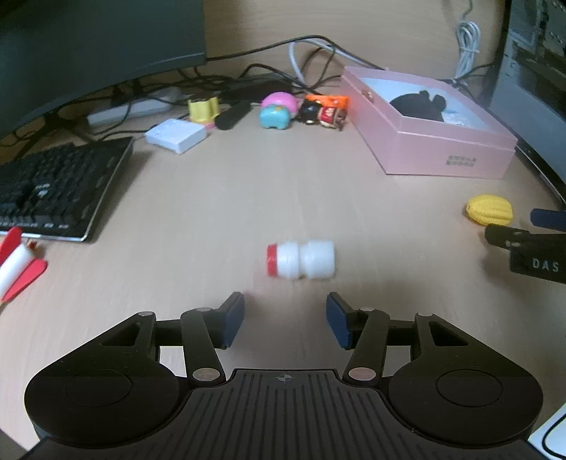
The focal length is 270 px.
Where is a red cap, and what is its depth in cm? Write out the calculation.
Position in the image: (272, 249)
Edges: (271, 244), (272, 276)
Size in pixels = √((272 − 271)² + (276 − 244)²) = 32 px
True size ≈ 2.2 cm
Depth = focal length × true size / size in pixels = 270 × 2.2 / 32 = 18.6 cm
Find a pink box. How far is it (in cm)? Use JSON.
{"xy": [470, 144], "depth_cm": 23.1}
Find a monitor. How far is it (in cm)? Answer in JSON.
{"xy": [97, 53], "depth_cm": 23.8}
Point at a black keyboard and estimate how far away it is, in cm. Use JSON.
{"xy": [63, 202], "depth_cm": 19.4}
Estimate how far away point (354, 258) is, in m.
0.195
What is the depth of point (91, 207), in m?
0.205
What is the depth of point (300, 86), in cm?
36.6
